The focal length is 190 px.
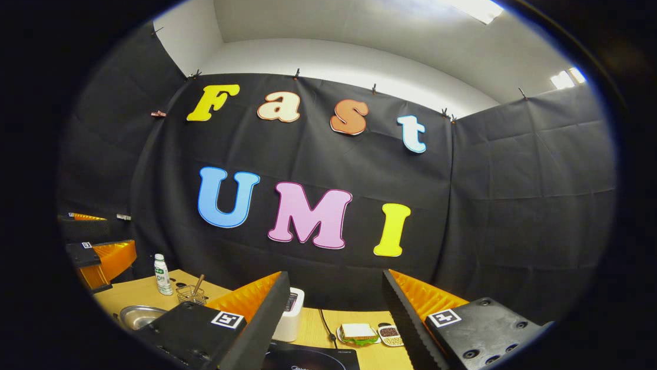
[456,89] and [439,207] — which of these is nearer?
[439,207]

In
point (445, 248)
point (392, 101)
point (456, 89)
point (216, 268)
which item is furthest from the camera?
point (456, 89)

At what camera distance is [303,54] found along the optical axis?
1309mm

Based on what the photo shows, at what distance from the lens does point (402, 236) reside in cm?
94.6

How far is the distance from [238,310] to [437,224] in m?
1.193

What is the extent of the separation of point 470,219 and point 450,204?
0.193m

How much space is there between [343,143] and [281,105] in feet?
1.473

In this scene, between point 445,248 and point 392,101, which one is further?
point 392,101

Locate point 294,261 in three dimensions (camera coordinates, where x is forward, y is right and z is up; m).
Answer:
(0.835, -0.164, -0.415)

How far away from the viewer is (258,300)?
0.099m

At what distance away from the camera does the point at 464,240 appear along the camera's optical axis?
0.878 metres

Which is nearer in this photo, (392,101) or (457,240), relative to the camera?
(457,240)

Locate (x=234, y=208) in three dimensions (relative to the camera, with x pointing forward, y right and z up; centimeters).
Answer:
(84.7, -45.9, -12.6)

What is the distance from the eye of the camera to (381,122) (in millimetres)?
1091

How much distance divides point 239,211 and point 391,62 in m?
2.036

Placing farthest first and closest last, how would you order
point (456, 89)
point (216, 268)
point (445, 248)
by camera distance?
point (456, 89) > point (445, 248) > point (216, 268)

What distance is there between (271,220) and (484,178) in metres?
1.270

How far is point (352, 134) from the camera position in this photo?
1033 mm

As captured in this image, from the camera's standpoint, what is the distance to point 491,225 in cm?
76.7

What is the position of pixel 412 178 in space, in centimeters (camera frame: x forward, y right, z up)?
(103.7, 49.2, 4.7)

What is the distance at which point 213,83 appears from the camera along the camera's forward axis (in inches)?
35.69

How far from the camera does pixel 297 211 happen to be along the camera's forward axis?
35.06 inches

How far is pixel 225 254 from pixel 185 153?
651mm
